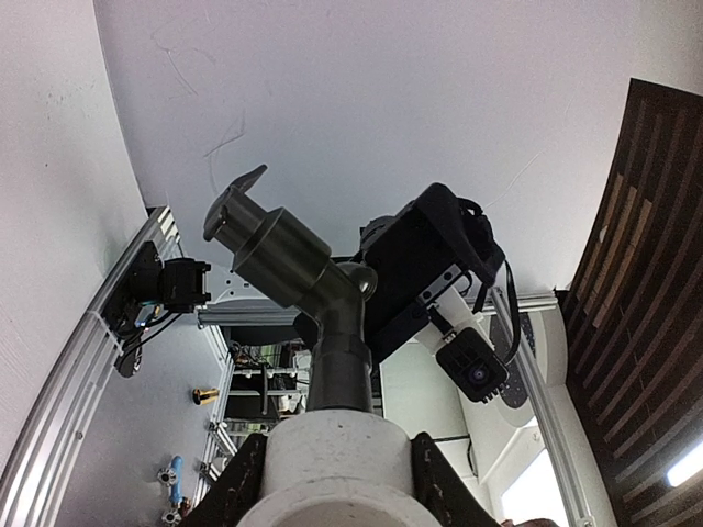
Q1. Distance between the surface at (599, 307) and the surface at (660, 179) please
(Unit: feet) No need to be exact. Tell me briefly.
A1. 3 feet

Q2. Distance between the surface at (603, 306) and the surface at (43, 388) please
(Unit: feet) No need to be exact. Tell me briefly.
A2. 9 feet

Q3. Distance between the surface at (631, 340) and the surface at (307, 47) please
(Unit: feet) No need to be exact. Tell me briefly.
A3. 8 feet

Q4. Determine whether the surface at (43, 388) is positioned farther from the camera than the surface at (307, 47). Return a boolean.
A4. false

